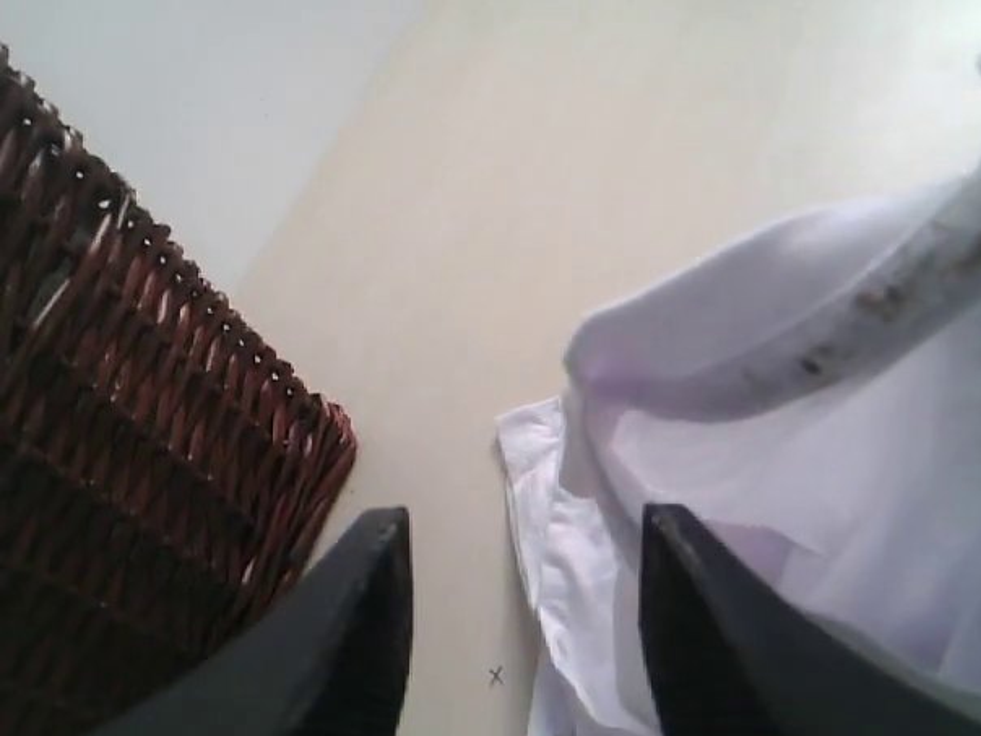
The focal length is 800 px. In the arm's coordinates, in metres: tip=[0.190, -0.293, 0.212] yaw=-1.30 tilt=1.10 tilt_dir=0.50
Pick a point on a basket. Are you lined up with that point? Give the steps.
Basket: pixel (132, 437)
Going straight down, the gripper lands: below the picture
Error right in the picture ~ -0.247 m
Error up in the picture ~ 0.156 m
Picture right, in the arm's axes = (cos(yaw), sin(yaw)) = (cos(-1.30), sin(-1.30)) = (0.267, -0.964)
Picture up, in the arm's axes = (-sin(yaw), cos(yaw)) = (0.964, 0.267)
Move = error right * picture right + error up * picture up = -0.247 * (0.267, -0.964) + 0.156 * (0.964, 0.267) = (0.084, 0.280) m
Target = tip + move = (0.190, -0.293) + (0.084, 0.280) = (0.274, -0.013) m
Length of the move = sqrt(0.084**2 + 0.280**2) = 0.292 m
Lined up (within 0.02 m)? 0.292 >= 0.02, so no
